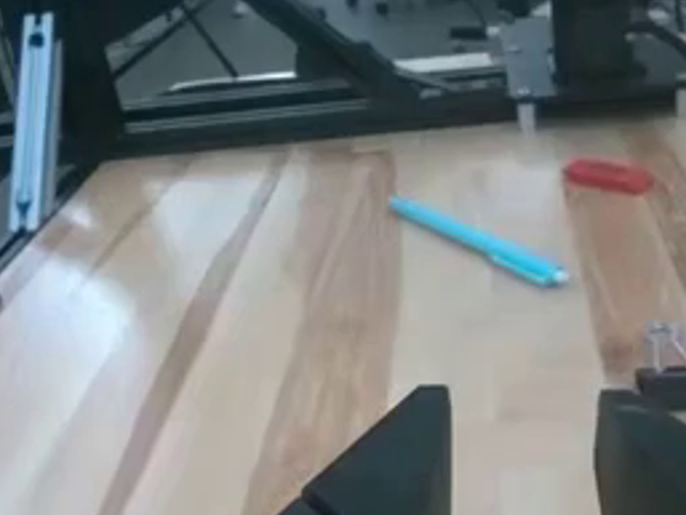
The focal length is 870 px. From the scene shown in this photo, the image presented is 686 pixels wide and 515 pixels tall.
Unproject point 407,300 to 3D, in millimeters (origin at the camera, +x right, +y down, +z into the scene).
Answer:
(32, 20, 414)

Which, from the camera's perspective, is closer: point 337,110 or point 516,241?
point 516,241

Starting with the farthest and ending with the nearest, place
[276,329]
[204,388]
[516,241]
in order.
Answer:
1. [516,241]
2. [276,329]
3. [204,388]

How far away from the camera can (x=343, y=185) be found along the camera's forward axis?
1.795ft

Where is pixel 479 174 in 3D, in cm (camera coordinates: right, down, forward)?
(8.4, -5.0, 52.7)

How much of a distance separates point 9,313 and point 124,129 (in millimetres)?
220

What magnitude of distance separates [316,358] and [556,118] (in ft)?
0.955

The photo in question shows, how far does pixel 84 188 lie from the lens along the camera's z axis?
610 millimetres

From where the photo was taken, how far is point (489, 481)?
0.297 m

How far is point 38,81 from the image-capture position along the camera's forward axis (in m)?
0.590

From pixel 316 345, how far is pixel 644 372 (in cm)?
14.5

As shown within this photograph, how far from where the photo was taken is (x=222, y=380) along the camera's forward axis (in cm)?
38.1

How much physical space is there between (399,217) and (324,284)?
0.075 metres

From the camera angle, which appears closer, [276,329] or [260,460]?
[260,460]

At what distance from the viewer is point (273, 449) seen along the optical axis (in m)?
0.335

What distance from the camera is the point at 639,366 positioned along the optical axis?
1.109 ft

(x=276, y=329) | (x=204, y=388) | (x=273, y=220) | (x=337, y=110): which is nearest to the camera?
(x=204, y=388)

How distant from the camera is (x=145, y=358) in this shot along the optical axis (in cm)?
40.7

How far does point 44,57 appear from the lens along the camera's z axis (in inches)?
23.37

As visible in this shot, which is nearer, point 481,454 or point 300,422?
point 481,454

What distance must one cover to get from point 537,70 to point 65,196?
1.097 feet

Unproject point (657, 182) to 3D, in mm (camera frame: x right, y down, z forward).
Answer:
(180, -43, 481)

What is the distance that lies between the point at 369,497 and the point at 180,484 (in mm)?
266
